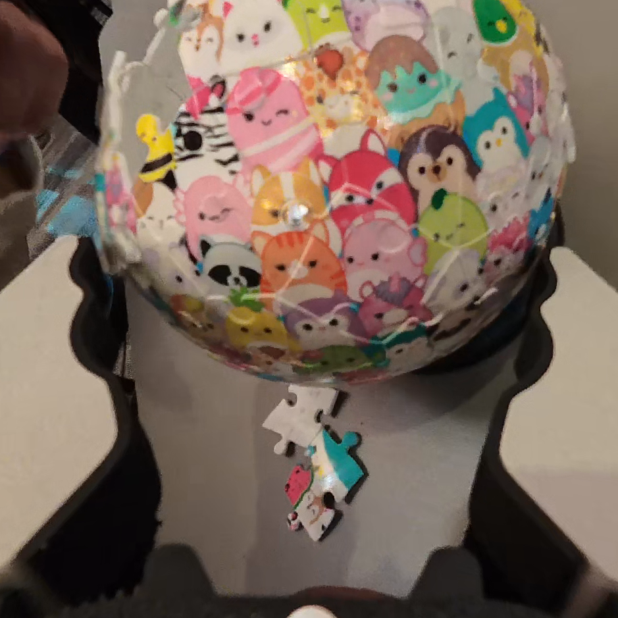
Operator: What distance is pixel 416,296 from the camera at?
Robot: 0.106 meters
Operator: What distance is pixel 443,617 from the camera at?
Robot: 0.053 meters
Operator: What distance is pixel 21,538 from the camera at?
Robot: 0.063 meters
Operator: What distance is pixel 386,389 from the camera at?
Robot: 0.198 meters
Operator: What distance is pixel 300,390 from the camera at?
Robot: 0.224 meters
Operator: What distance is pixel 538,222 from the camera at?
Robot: 0.115 meters
